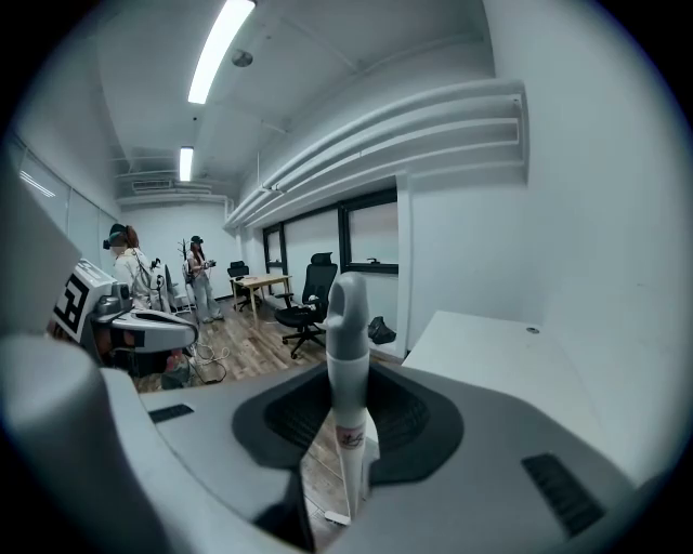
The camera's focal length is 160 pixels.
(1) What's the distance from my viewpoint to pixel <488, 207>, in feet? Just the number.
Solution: 3.1
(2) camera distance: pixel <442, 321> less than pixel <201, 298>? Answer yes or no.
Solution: Yes.
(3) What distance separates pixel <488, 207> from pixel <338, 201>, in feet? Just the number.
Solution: 5.7
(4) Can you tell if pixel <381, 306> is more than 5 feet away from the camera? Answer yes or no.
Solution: Yes.
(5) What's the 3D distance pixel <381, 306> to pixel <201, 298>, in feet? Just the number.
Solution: 10.3
